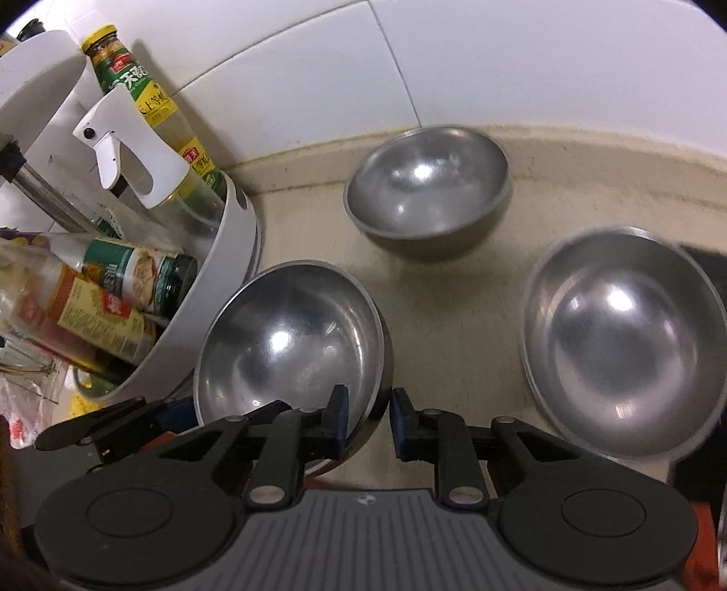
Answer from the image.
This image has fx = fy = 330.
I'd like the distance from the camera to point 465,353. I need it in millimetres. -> Point 465,353 appears at a camera distance of 192mm.
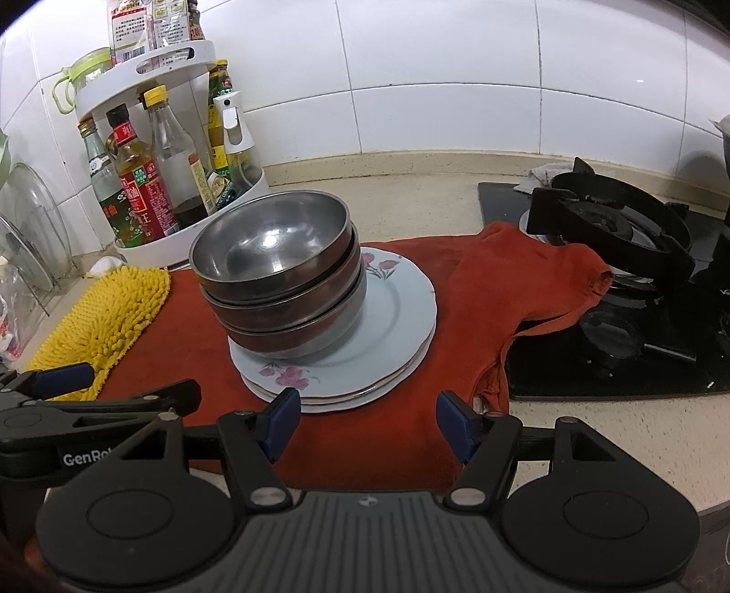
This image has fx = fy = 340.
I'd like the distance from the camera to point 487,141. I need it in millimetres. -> Point 487,141 appears at a camera distance of 516mm.
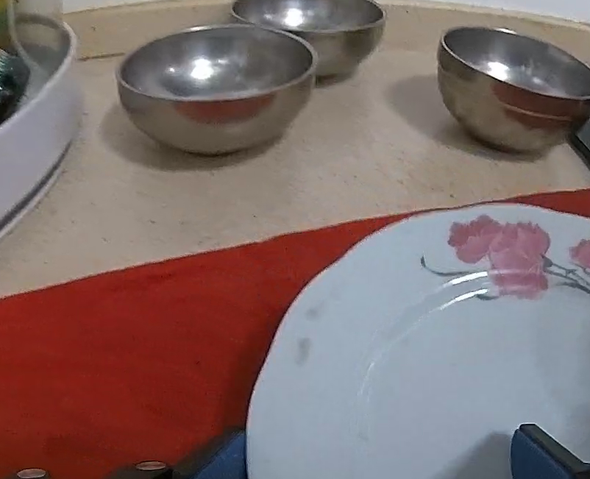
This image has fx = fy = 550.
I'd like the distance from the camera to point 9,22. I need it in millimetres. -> Point 9,22 appears at a camera distance of 296mm.
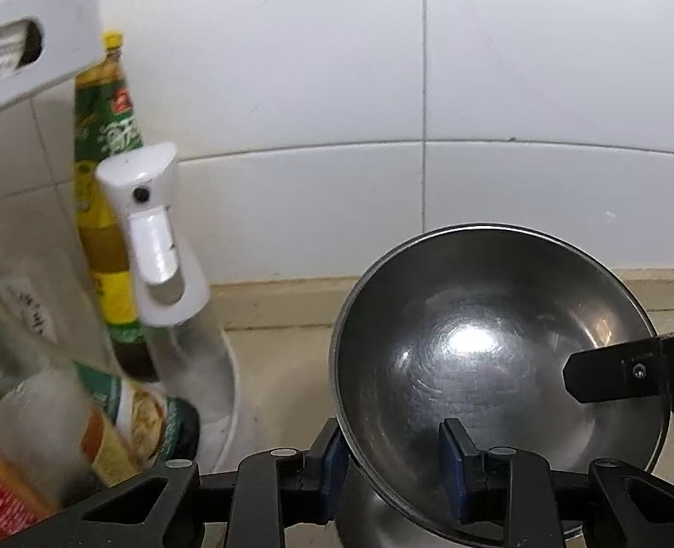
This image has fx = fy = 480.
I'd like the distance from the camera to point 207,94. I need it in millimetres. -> Point 207,94 appears at a camera distance of 347mm.
